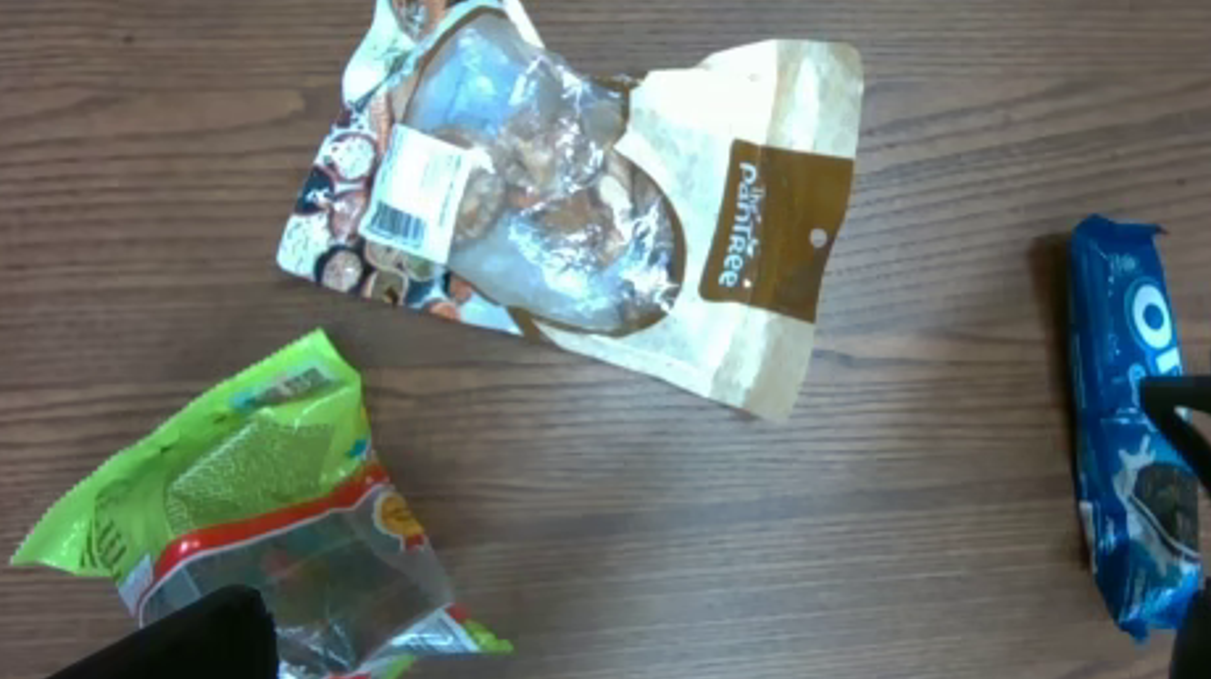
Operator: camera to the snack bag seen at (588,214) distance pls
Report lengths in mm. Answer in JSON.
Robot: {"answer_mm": 355}
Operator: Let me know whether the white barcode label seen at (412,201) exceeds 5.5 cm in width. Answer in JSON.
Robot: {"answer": false}
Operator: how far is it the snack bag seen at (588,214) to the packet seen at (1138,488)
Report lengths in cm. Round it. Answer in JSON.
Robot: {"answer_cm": 27}
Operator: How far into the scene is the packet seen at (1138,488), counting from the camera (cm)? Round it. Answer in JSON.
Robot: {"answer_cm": 38}
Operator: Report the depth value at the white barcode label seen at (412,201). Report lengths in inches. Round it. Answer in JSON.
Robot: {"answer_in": 13}
